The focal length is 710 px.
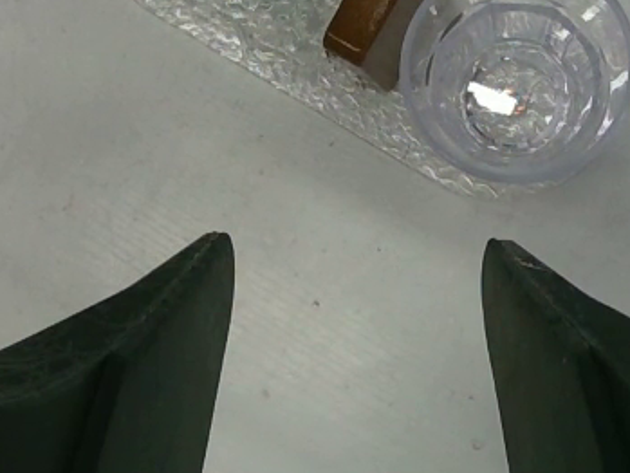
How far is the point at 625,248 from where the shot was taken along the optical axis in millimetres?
322

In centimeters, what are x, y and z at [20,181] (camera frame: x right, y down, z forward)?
(-16.2, -3.1, 40.4)

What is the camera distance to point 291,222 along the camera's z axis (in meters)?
0.36

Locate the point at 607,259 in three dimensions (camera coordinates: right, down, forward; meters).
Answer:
(0.136, 0.011, 0.324)

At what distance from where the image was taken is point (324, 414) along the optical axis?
0.36 metres

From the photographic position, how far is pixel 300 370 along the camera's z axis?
1.197 ft

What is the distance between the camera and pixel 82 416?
7.7 cm

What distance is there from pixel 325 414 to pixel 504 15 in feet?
0.69

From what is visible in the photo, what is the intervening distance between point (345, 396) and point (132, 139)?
17.4cm

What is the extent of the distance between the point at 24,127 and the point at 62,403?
366mm

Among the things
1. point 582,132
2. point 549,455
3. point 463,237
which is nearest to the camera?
point 549,455

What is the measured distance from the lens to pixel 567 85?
0.809 ft

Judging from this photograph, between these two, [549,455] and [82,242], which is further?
[82,242]

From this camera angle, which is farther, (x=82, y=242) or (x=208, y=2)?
(x=82, y=242)

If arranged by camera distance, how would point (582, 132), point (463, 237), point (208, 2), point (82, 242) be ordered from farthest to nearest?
point (82, 242) → point (208, 2) → point (463, 237) → point (582, 132)

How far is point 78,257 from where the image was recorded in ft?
1.30

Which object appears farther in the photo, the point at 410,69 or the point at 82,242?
the point at 82,242

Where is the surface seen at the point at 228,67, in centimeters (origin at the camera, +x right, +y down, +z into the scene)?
(-4.5, -8.9, 37.0)

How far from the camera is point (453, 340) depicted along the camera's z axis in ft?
1.13

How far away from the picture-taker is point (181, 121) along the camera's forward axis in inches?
14.87

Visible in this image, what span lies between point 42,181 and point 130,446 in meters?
0.34

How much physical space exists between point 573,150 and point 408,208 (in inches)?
4.57

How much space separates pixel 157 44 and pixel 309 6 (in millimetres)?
93
